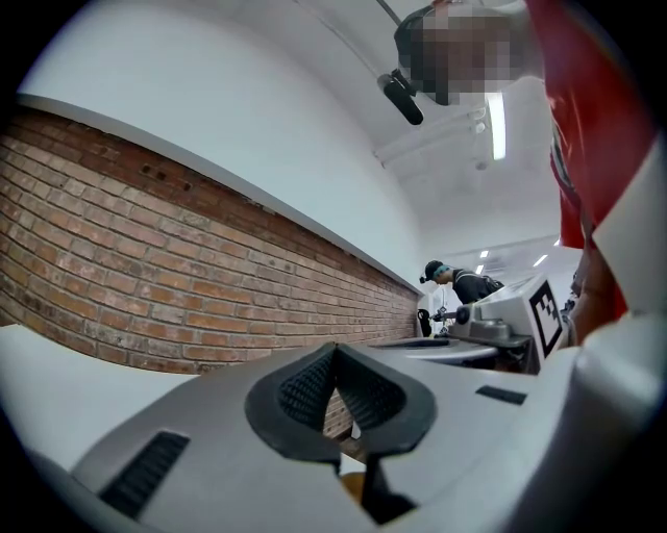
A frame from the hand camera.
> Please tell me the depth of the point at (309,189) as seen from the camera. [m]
The distance between the lens and the point at (309,189) is 0.772 meters.
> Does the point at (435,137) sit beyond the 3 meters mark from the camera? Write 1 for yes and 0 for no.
0
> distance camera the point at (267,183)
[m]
The image puts the point at (267,183) at a depth of 0.590 meters.
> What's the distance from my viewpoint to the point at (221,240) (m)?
The camera is separated from the point at (221,240) by 0.552 meters.
